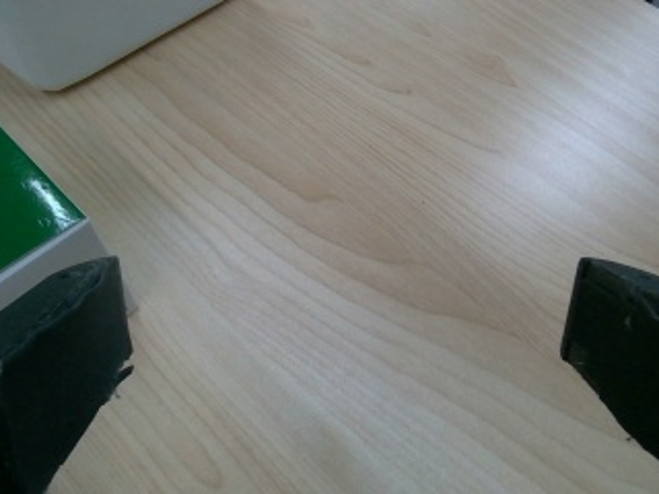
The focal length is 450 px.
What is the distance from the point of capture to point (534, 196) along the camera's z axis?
10.12 inches

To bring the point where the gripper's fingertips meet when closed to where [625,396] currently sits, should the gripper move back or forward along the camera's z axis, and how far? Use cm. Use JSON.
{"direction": "back", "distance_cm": 3.8}

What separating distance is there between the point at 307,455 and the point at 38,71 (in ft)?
0.709

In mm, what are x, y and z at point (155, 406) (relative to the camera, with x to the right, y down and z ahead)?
(-68, 62, 170)

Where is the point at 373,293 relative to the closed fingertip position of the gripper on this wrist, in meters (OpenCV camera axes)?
(0.017, 0.015, 0.098)

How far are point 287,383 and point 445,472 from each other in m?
0.072

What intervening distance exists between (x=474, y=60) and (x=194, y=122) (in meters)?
0.192

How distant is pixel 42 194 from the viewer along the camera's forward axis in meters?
0.121

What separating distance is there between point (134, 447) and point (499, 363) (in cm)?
15.7

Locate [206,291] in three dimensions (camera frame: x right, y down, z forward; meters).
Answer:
(-0.054, 0.020, 0.195)

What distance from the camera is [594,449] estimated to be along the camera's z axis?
196 millimetres

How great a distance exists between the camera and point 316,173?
0.236 metres

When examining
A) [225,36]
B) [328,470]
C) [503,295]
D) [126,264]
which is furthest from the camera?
[225,36]

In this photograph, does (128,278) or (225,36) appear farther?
(225,36)

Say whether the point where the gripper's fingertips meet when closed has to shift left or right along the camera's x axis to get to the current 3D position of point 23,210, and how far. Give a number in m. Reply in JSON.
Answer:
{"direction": "left", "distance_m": 0.087}

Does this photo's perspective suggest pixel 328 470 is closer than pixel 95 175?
Yes

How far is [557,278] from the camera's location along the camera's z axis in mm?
234

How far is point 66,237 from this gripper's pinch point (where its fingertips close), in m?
0.077

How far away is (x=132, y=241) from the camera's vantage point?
199mm

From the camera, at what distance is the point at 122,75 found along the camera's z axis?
243mm

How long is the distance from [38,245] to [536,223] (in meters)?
0.232

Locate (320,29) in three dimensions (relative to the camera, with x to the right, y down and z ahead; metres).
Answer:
(-0.006, -0.142, 0.290)

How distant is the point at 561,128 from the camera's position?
0.288 meters

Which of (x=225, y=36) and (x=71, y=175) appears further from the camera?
(x=225, y=36)

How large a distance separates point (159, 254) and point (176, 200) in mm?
29

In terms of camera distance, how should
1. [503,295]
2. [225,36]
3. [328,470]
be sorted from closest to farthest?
[328,470] < [503,295] < [225,36]

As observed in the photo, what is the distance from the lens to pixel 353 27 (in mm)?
298
